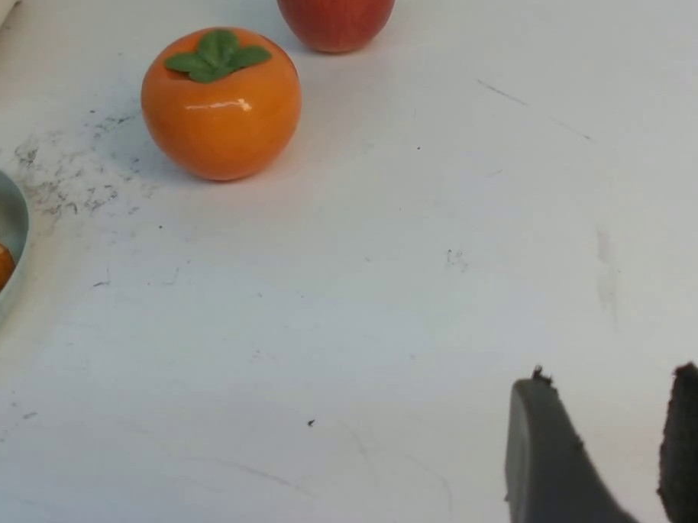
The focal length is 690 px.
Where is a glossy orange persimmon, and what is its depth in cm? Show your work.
Location: (220, 104)
Edge pixels: (162, 52), (283, 149)
Apparent span = √((283 - 162)² + (149 - 52)²) = 155 px
Real span ≈ 8.1 cm
Distance from the camera = focal length × real span / apparent span = 690 × 8.1 / 155 = 36.1 cm
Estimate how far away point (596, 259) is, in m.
0.32
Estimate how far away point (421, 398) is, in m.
0.26
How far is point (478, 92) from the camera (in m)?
0.43
